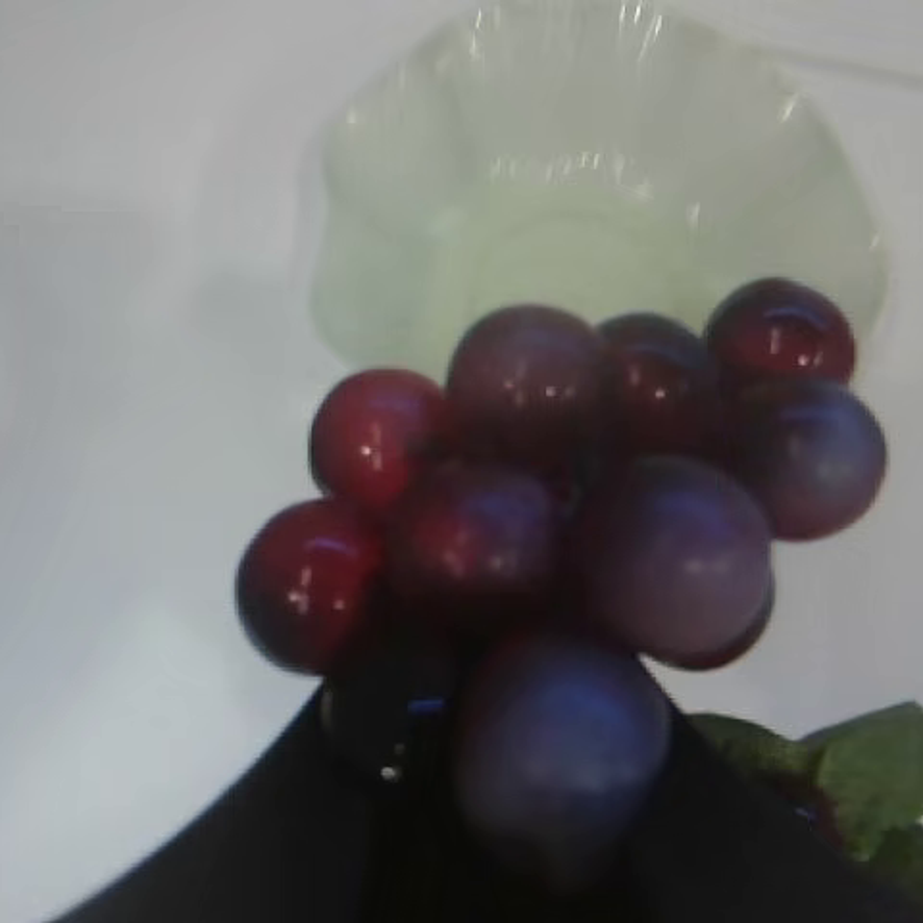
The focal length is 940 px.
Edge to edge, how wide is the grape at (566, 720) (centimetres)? Approx. 1.7 centimetres
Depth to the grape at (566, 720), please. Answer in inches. Approx. 3.2 inches
